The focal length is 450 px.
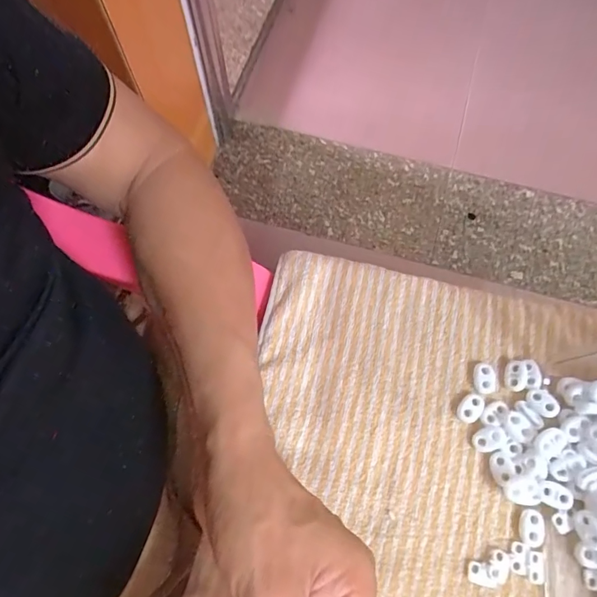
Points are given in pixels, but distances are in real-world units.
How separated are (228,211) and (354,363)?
0.14 meters

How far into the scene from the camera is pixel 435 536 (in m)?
0.30

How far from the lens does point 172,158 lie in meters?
0.32

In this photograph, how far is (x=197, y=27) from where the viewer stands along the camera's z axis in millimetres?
714

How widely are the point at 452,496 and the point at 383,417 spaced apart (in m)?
0.07

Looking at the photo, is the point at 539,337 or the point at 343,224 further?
the point at 343,224

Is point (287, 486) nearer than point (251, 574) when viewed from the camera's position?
No

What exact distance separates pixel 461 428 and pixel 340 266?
0.498 feet

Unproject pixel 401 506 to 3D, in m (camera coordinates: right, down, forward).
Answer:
(0.070, 0.141, 0.304)

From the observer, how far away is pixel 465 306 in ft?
1.17

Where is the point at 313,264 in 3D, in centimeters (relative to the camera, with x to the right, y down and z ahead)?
(1.2, -2.7, 36.3)

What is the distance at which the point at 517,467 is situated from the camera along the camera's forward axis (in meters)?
0.31

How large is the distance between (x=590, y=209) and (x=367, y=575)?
3.406ft

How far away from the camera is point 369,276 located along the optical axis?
0.36 m

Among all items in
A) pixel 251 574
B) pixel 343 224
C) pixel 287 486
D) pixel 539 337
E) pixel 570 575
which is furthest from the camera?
pixel 343 224

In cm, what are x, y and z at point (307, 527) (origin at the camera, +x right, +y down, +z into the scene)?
(0.4, 10.9, 21.2)

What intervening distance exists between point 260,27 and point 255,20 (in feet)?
0.11

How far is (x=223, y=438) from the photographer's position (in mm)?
232

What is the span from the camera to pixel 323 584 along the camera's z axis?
0.21 metres

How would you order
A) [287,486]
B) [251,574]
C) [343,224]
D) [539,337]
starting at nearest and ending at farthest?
[251,574] → [287,486] → [539,337] → [343,224]

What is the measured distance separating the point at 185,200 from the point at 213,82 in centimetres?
61.4

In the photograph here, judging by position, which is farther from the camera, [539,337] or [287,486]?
[539,337]

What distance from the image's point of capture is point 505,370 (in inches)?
13.15
